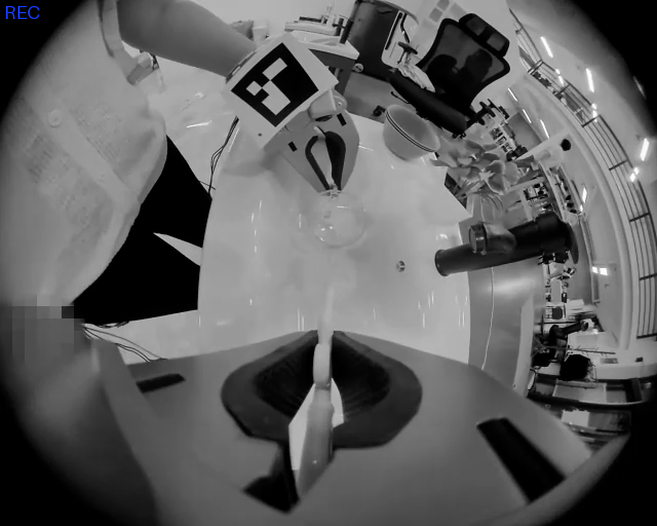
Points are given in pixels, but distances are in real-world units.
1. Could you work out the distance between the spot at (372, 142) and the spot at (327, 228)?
I'd say 20.2 centimeters.
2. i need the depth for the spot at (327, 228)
Looks like 19.4 centimeters.
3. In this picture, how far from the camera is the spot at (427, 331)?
It's 19.4 centimeters away.
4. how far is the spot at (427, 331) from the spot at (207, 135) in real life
Just about 163.1 centimeters.
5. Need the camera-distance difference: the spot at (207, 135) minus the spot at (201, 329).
Depth difference is 67.9 centimeters.
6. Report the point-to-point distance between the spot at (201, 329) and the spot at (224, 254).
They're about 8.9 centimeters apart.
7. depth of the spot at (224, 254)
It's 15.5 centimeters away.
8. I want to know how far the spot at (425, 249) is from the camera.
22.2 centimeters, roughly.
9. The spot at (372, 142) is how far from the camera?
Its depth is about 24.5 centimeters.
